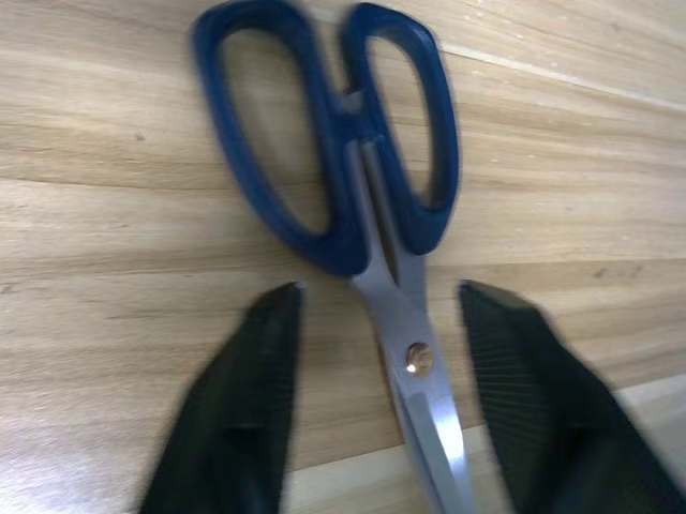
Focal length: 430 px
[INFO] measured depth of the dark scissors located at <355, 205>: 122 mm
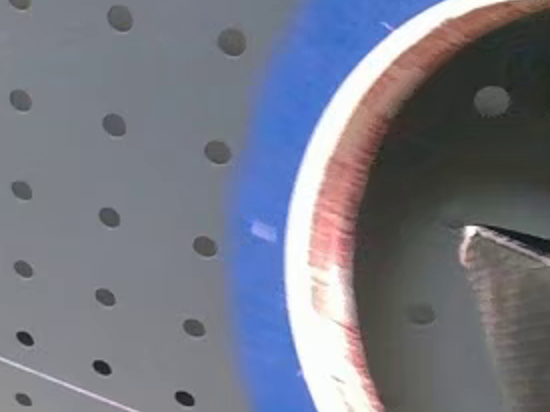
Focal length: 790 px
[INFO] measured depth of the blue tape roll located at <301, 195>: 140 mm
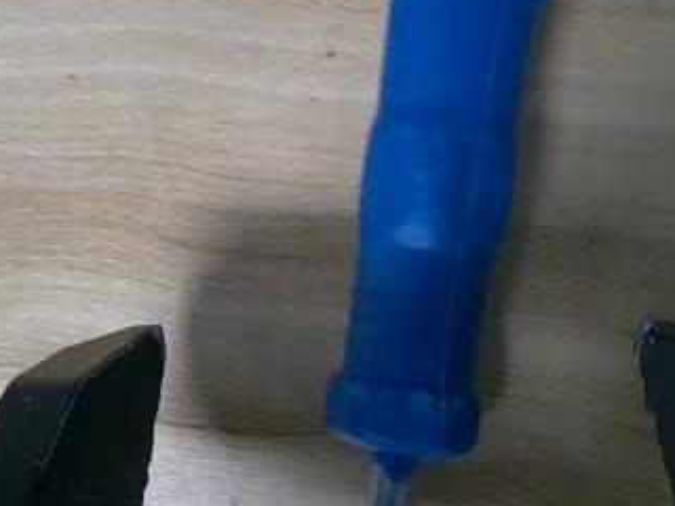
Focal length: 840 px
[INFO] measured depth of the spot at pixel <64, 100>: 122 mm
